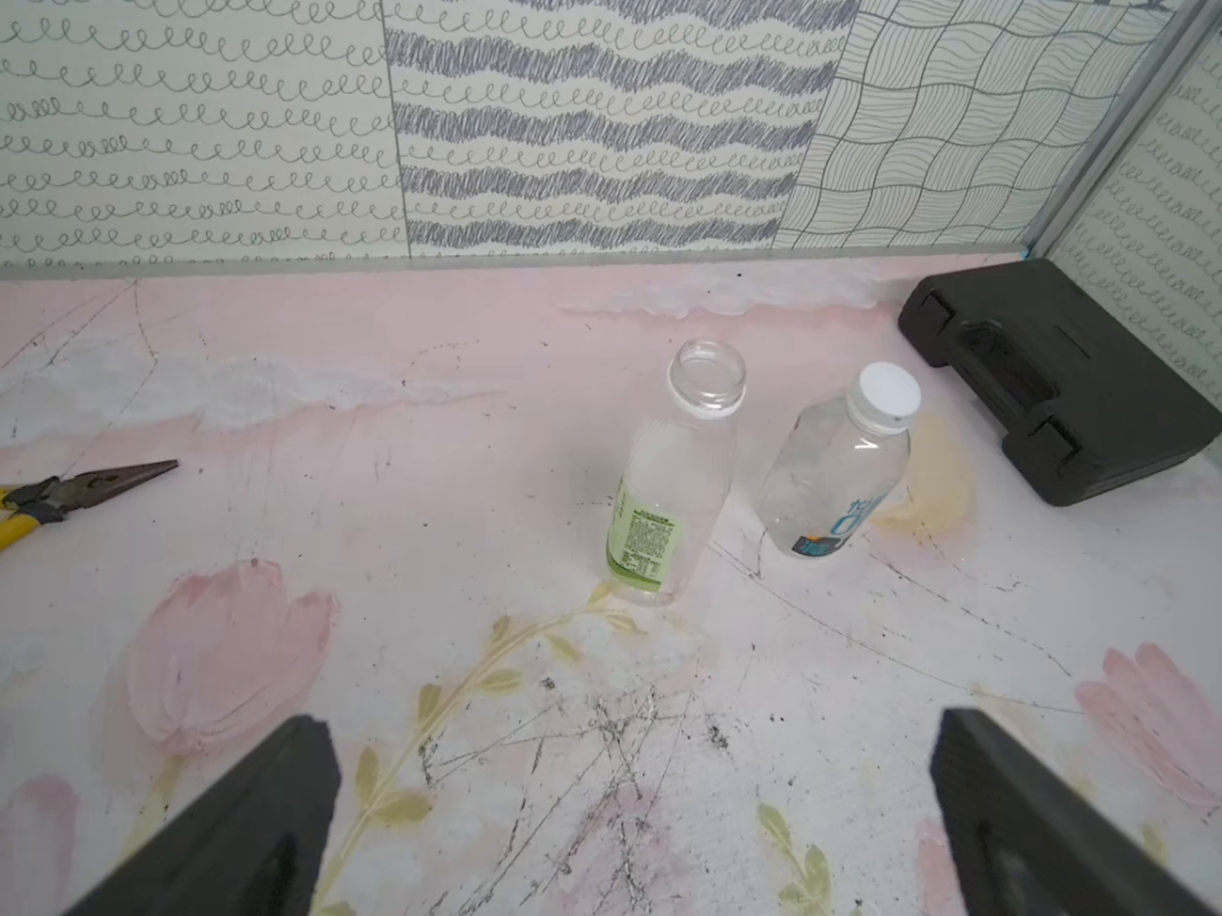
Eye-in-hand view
how wide the white cap @ (886,394) is?
(A) 2.8cm
(B) 4.0cm
(C) 5.7cm
B
